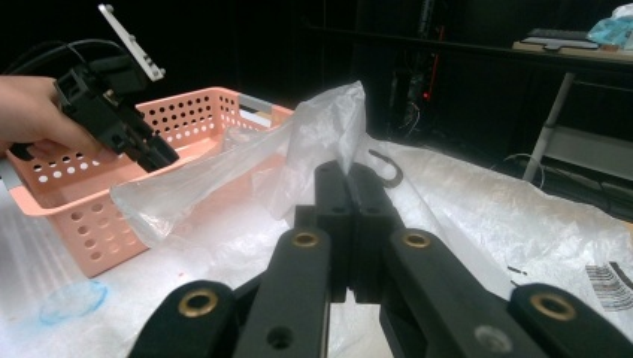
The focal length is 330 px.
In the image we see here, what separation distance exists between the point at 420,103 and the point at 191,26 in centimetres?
129.7

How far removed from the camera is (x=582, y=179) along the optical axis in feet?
4.97

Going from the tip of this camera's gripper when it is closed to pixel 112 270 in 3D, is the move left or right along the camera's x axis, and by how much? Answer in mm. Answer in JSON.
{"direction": "left", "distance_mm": 197}

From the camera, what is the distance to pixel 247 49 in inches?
58.48

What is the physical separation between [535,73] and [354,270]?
1.71 meters

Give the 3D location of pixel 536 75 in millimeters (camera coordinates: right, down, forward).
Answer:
(970, -460, 1408)

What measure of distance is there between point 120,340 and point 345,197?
9.70 inches

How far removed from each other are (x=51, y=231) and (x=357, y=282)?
1.299ft

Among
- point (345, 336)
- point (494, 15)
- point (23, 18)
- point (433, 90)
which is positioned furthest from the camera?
point (433, 90)

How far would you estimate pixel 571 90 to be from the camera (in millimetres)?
1300

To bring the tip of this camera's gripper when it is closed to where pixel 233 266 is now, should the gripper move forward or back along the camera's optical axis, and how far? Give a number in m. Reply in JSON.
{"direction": "forward", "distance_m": 0.193}

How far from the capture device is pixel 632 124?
1.22 m

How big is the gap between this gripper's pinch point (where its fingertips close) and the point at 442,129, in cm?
198.9

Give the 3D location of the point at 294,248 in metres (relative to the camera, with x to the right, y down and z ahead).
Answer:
(-0.004, 0.015, 0.070)

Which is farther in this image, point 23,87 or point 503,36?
point 503,36

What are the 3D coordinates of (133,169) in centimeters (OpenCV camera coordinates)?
(-25.8, -1.5, 45.8)

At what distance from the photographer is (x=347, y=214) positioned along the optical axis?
0.270 feet

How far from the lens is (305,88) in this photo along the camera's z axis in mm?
1498

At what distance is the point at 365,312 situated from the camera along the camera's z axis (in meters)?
0.26

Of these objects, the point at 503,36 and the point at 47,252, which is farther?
the point at 503,36

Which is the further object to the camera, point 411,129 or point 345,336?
point 411,129

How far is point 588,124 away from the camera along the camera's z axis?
130.5 cm

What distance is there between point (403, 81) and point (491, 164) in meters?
0.65

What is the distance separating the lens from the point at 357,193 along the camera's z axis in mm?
91

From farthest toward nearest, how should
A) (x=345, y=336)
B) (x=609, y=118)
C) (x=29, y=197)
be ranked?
1. (x=609, y=118)
2. (x=29, y=197)
3. (x=345, y=336)

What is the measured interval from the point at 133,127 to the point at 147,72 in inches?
2.81

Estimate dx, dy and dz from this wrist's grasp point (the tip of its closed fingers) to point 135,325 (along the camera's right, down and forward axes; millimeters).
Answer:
(-150, 106, 140)
